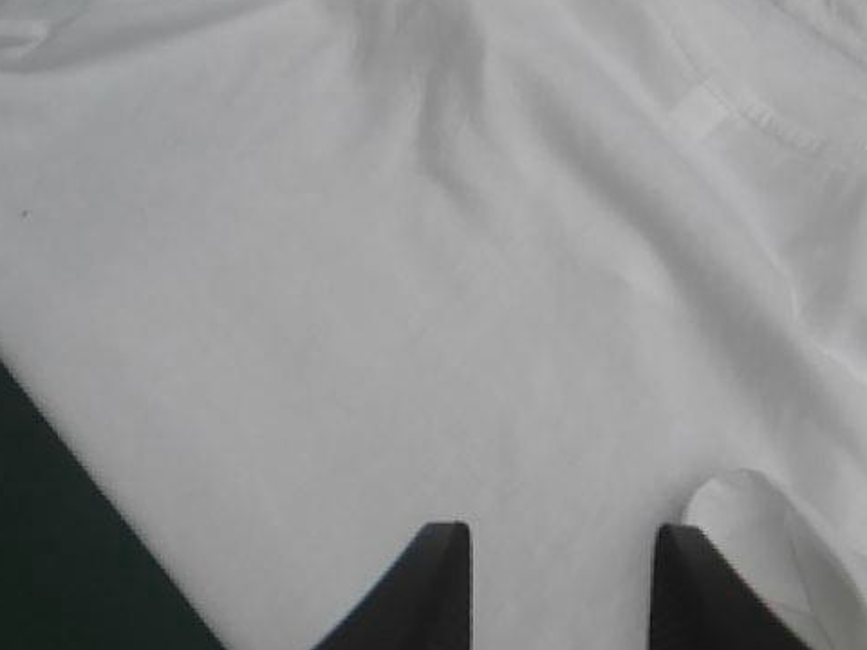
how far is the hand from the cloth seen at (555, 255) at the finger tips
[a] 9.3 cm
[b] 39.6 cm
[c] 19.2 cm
c
